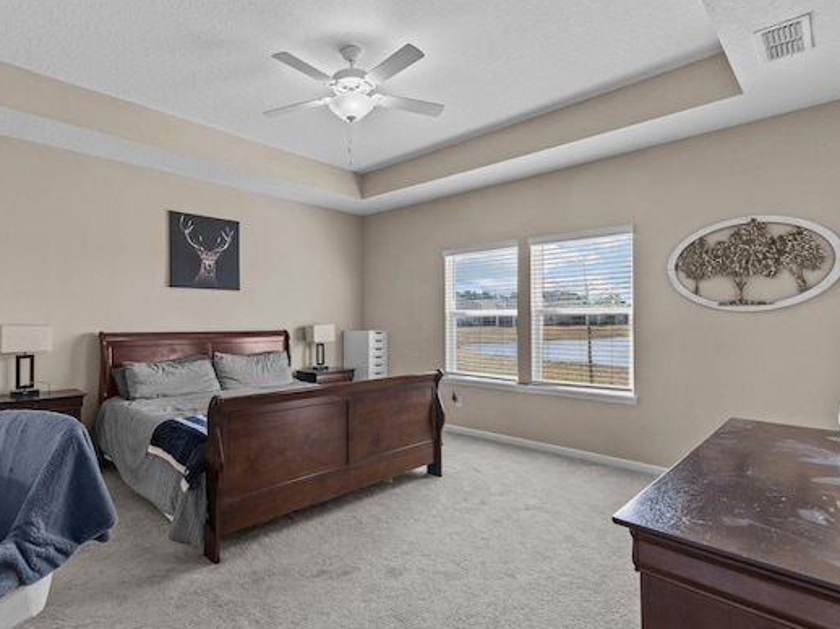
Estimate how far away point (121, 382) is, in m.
4.082
